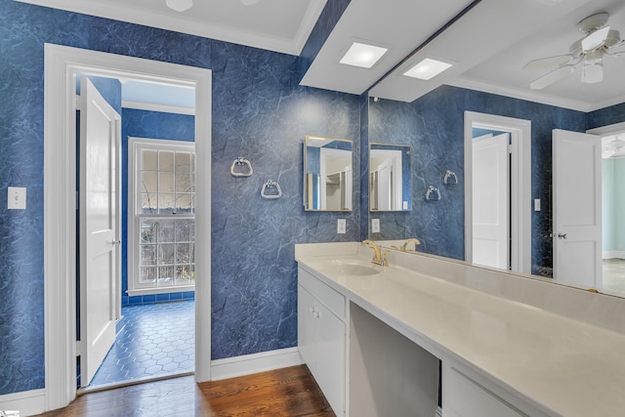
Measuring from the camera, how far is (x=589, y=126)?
963mm

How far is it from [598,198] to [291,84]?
1.94 meters

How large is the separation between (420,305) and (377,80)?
168cm

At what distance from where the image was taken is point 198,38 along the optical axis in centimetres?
202

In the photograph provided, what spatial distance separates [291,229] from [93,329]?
1.60 metres

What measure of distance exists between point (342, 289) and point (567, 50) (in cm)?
126

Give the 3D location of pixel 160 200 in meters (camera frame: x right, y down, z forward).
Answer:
(-2.05, -0.11, 3.88)

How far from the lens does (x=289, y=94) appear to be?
2.24 m

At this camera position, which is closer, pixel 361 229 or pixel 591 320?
pixel 591 320

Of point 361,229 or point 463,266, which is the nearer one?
point 463,266

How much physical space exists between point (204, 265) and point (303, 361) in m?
1.08

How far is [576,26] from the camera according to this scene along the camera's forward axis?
93cm

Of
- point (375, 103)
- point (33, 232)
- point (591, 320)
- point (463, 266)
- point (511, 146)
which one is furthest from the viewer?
point (375, 103)

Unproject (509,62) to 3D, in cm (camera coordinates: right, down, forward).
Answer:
(81, -61, 119)

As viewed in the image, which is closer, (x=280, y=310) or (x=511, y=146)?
(x=511, y=146)

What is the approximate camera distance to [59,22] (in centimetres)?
175

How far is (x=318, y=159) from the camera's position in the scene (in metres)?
2.30

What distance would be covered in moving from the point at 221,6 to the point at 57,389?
2.57 metres

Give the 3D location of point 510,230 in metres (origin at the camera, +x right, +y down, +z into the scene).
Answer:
(0.83, 0.09, 1.21)

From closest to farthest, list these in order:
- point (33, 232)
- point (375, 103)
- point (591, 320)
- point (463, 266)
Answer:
point (591, 320), point (463, 266), point (33, 232), point (375, 103)

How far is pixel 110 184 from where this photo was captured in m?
2.47

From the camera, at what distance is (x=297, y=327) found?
2248 millimetres

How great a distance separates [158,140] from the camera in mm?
3801
